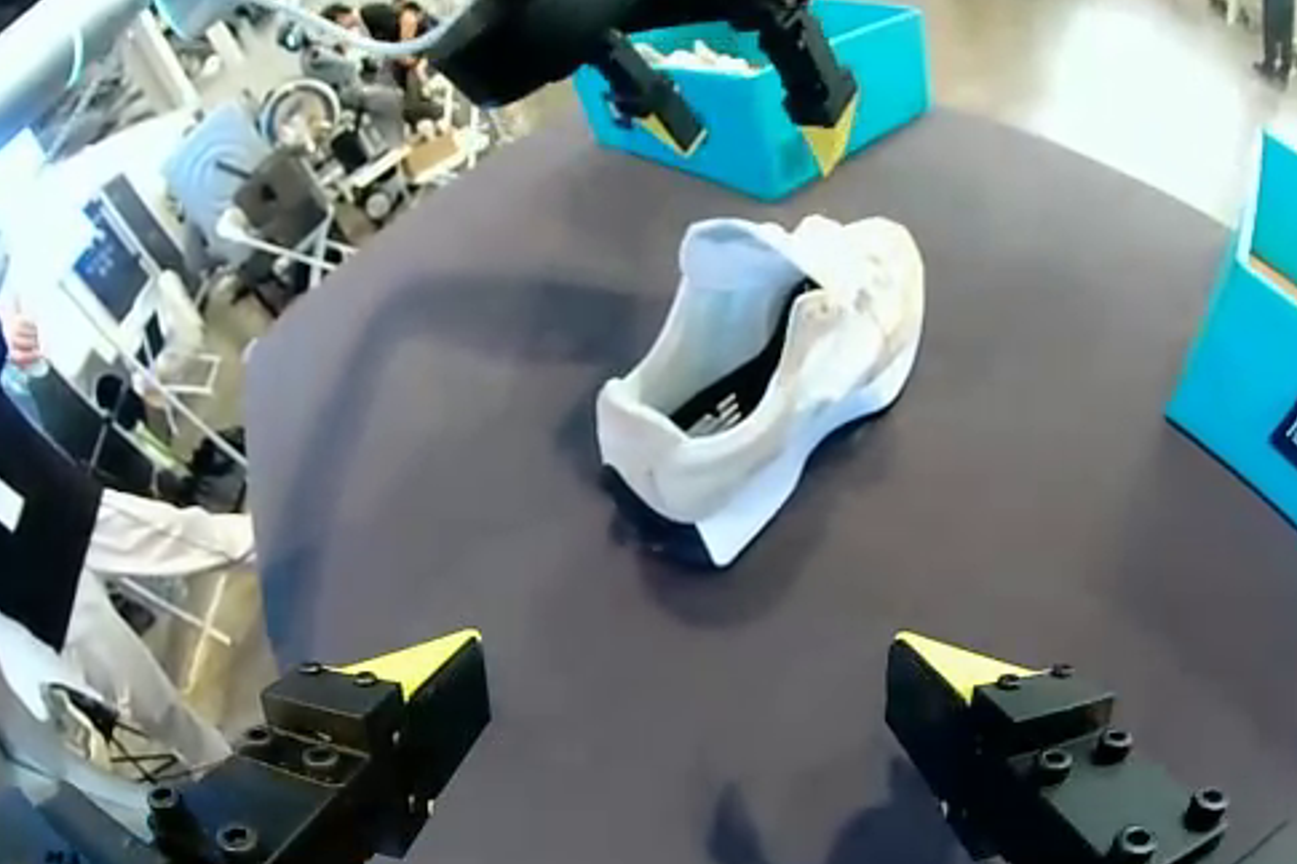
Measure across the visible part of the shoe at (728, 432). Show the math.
Physical size ~ 23.5 cm
Opposite edges: (664, 552), (841, 225)
Apparent size = sqrt((841 - 664)**2 + (552 - 225)**2) = 372 px
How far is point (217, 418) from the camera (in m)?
2.364
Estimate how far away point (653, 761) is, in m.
0.273
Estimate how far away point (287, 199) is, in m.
1.903
